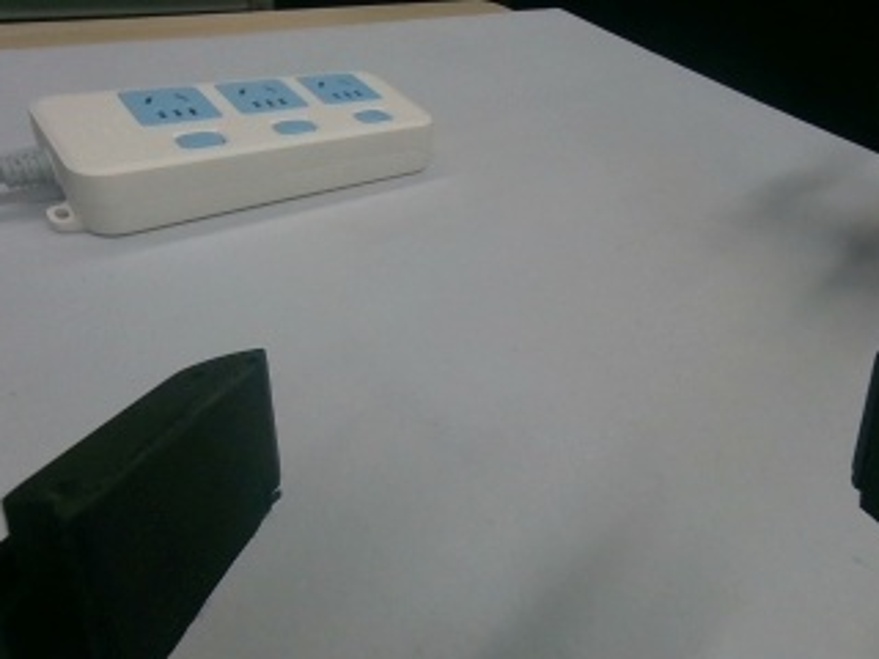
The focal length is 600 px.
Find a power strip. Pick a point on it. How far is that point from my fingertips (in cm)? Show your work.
Where the fingertips would meet: pixel (561, 369), depth ~ 11.4 cm
Power strip: pixel (188, 152), depth ~ 24.3 cm
Forward = object depth - fingertip depth = 24.3 - 11.4 = 12.9 cm
Right of the fingertips ~ -14.2 cm
Down from the fingertips ~ -8.0 cm
Total distance = sqrt(forward**2 + right**2 + down**2) = sqrt(12.9**2 + (-14.2)**2 + (-8.0)**2) = 20.8 cm
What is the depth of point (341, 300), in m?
0.242
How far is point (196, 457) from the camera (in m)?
0.069
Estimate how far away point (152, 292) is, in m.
0.223
